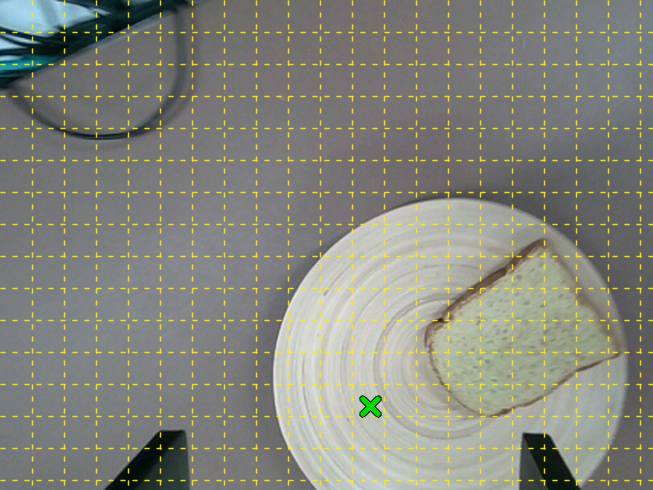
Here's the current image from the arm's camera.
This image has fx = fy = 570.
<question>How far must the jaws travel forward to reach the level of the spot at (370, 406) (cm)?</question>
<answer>33.1 centimetres or so.</answer>
